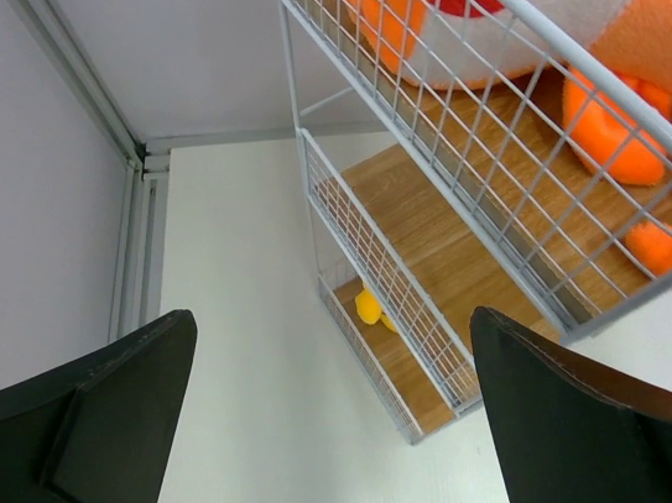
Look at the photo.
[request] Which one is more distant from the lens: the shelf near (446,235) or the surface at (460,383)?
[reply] shelf near (446,235)
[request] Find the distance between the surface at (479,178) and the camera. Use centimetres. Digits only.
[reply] 15.8
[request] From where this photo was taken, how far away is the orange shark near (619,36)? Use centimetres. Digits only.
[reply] 13.0
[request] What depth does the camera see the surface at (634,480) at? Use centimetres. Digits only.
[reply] 6.8
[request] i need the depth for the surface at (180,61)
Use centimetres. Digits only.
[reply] 58.3
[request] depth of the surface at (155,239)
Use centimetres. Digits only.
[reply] 63.6
